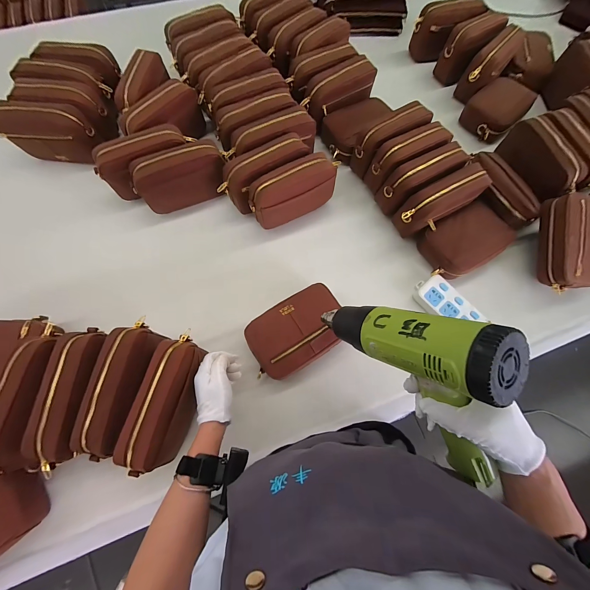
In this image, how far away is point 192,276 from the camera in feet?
2.007

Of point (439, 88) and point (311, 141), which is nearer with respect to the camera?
point (311, 141)

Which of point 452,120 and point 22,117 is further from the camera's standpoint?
point 452,120

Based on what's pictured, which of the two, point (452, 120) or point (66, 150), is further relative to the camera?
point (452, 120)

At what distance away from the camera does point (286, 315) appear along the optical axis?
0.504 meters

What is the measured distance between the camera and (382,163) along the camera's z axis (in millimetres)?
570

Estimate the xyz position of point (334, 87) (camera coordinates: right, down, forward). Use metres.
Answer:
(0.090, -0.475, 0.610)

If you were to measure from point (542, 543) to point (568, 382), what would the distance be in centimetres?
167.1

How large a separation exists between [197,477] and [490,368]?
37.0 centimetres

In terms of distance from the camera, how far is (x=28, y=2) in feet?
3.165

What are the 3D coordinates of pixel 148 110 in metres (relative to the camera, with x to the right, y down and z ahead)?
(-0.315, -0.398, 0.573)

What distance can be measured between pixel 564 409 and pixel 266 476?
1.893 metres

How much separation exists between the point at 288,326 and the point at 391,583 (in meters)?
0.359

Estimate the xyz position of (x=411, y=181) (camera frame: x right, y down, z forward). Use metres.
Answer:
(0.236, -0.231, 0.541)

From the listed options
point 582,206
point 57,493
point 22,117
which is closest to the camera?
point 57,493

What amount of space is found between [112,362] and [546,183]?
2.981 feet

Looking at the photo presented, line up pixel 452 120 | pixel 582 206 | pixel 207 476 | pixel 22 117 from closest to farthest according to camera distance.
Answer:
pixel 207 476 → pixel 582 206 → pixel 22 117 → pixel 452 120

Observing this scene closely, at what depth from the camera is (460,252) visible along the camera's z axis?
55.8cm

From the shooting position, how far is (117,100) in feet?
1.965

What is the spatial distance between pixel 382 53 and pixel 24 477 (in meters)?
1.317

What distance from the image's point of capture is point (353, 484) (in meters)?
0.224

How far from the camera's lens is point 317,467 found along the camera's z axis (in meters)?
0.245

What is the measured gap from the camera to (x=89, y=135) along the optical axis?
0.600 metres
